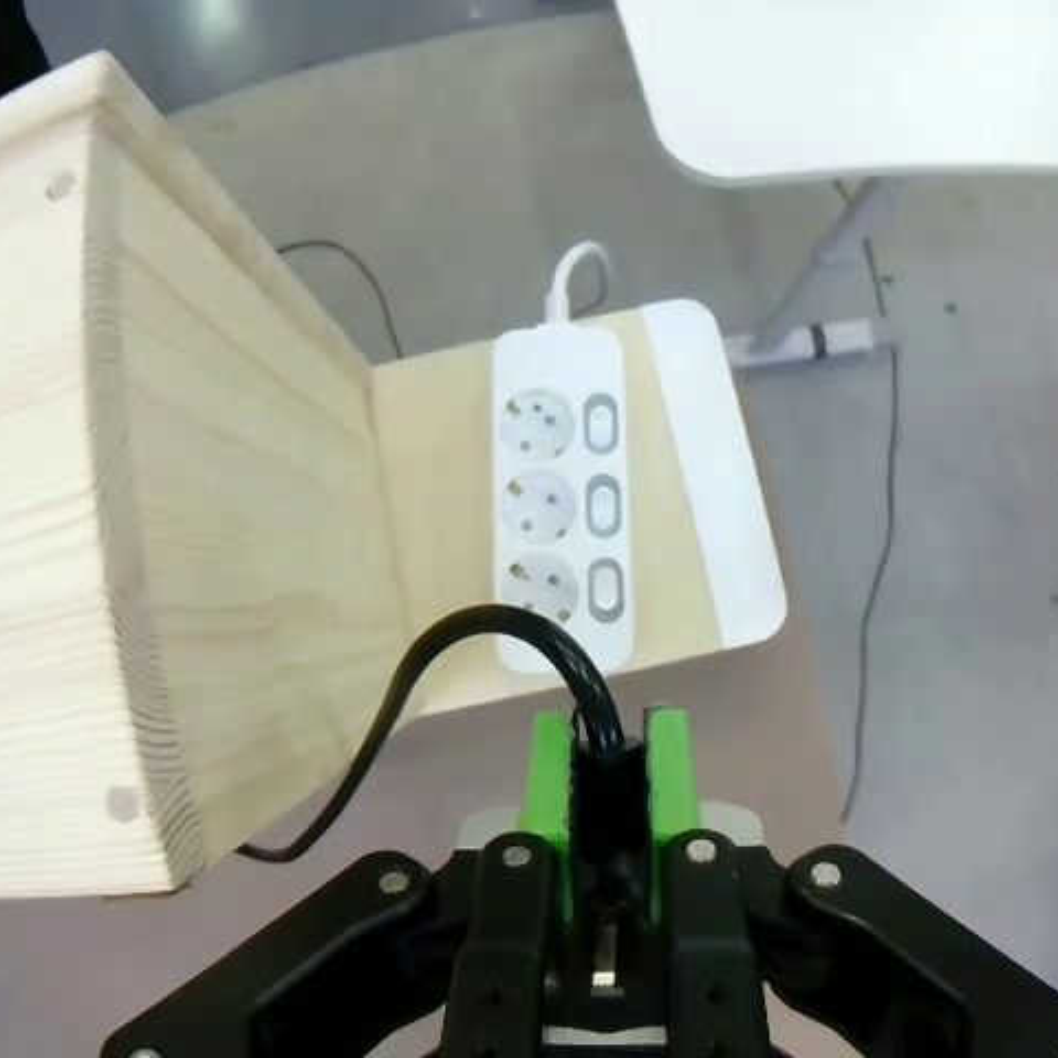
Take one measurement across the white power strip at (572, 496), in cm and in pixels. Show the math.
Actual size ≈ 6.8 cm
Opposite edges: (495, 499), (629, 494)
Size in the image = √((629 - 495)² + (499 - 494)²) = 134 px
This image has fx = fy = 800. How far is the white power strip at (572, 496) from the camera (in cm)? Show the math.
Distance = focal length × actual size / size in the image = 800 × 6.8 / 134 = 40.6 cm
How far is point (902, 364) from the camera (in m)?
1.436
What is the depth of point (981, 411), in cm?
143.4
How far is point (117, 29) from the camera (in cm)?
144.5
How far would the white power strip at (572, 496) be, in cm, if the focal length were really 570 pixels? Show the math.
Distance = focal length × actual size / size in the image = 570 × 6.8 / 134 = 28.9 cm
